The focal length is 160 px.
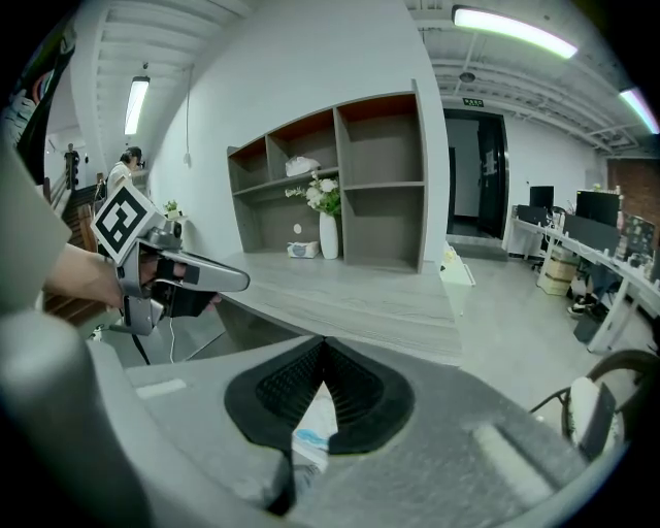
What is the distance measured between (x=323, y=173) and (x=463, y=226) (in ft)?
12.640

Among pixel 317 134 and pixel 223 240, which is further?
pixel 223 240

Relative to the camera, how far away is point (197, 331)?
80.1cm

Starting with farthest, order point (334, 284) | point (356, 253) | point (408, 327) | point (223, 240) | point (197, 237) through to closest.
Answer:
point (197, 237) > point (223, 240) > point (356, 253) > point (334, 284) > point (408, 327)

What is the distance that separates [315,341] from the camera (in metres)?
0.102

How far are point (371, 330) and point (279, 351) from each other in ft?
0.759

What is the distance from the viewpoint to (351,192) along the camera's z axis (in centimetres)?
51.8

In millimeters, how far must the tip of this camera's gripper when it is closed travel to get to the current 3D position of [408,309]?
279

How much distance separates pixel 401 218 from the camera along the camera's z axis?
52.1 centimetres

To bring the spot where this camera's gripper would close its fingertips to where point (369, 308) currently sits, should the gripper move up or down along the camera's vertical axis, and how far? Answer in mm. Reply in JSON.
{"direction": "down", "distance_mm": 51}

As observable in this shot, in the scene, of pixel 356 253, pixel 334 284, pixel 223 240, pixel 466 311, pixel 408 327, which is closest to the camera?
pixel 408 327

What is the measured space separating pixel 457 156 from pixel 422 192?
3.822 m

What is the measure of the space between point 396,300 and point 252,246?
2.647 feet

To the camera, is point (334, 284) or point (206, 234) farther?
point (206, 234)

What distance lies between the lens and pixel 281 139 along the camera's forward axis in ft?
1.825

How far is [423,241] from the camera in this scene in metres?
0.426

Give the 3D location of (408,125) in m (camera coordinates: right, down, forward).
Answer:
(0.271, -0.457, 0.384)

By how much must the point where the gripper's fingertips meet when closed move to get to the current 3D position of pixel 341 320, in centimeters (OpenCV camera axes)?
(3.6, 6.7, 20.2)

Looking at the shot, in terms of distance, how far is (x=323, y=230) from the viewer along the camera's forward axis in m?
0.602

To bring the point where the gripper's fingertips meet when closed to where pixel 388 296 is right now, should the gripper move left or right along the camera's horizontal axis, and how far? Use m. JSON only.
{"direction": "right", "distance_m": 0.157}

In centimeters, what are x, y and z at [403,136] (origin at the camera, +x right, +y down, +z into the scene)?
(25.5, -42.2, 40.9)

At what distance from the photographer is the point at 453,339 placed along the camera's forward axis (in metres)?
0.215

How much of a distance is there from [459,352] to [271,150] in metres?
0.832

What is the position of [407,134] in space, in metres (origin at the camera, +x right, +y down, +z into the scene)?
(0.268, -0.426, 0.400)

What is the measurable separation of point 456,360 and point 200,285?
366 mm

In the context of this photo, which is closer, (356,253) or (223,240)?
(356,253)

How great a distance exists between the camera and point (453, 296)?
73.3 cm
